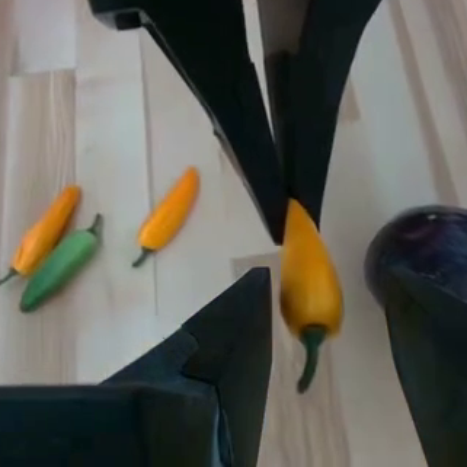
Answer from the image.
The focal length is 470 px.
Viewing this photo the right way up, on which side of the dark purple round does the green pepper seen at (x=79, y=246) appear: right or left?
left

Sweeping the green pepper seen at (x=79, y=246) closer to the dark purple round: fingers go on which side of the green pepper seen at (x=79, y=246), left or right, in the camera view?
left

